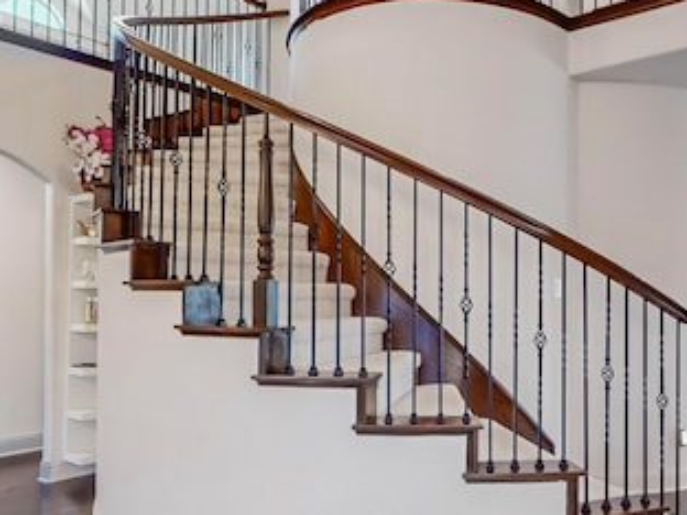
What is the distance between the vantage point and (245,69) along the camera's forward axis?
20.4ft

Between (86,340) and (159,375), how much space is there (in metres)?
1.98

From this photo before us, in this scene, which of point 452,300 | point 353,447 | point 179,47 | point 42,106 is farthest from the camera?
point 179,47

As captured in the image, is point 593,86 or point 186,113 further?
point 186,113

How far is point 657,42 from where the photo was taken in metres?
3.53

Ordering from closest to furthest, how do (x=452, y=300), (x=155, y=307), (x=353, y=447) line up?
(x=353, y=447)
(x=155, y=307)
(x=452, y=300)

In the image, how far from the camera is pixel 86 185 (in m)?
4.65

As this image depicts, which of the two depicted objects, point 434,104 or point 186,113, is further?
point 186,113

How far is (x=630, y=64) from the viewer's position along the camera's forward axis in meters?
3.71

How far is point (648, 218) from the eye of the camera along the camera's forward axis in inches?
156

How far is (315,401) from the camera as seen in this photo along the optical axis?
2515 millimetres

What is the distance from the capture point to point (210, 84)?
285 cm

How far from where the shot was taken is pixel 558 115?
389 cm

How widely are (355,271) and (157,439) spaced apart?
4.33 feet

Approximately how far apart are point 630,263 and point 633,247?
0.32 feet

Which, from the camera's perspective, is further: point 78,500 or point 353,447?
point 78,500

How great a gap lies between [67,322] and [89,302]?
0.18 m

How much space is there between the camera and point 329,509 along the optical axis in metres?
2.48

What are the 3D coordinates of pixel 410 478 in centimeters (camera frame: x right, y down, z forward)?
(25, 80, 242)

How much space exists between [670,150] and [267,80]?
10.7ft

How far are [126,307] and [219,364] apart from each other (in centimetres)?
71

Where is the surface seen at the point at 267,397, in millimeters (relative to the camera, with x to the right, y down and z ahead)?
(-267, 524, 2589)

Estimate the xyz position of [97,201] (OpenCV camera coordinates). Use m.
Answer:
(-1.23, -0.28, 3.77)
